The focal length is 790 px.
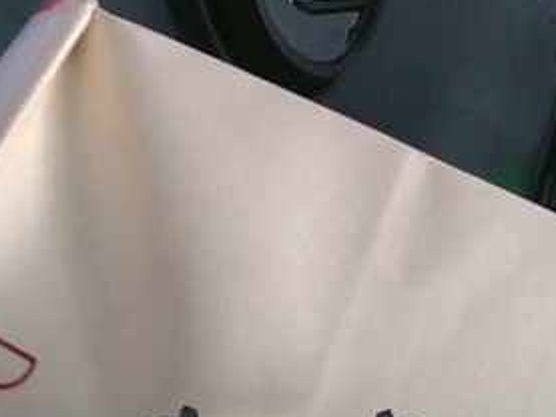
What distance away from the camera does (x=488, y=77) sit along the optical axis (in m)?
0.396

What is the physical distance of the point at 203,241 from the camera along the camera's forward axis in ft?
0.390

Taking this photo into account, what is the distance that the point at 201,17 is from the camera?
222mm

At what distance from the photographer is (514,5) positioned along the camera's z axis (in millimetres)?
421

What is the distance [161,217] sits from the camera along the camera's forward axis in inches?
4.63

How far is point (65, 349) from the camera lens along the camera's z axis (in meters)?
0.111

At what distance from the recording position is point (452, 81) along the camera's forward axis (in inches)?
14.27

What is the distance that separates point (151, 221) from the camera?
11.7cm

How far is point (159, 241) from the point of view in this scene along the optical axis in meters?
0.117
